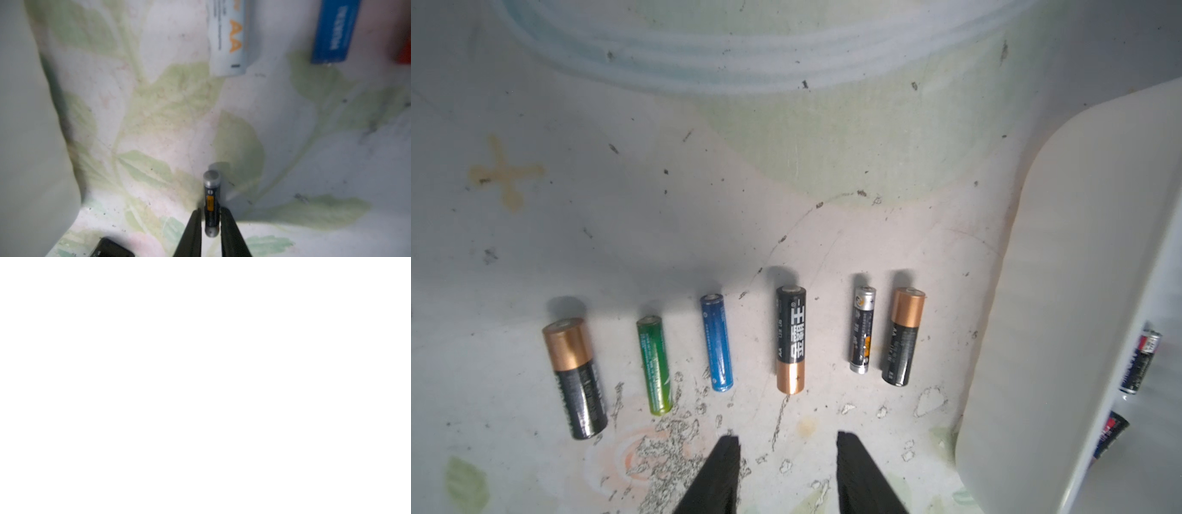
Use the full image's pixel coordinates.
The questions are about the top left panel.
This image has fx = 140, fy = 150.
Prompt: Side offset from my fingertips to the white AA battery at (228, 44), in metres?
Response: That's 0.006 m right.

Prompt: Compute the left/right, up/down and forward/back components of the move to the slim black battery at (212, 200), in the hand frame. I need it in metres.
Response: Shift 0.002 m right, 0.021 m up and 0.007 m back.

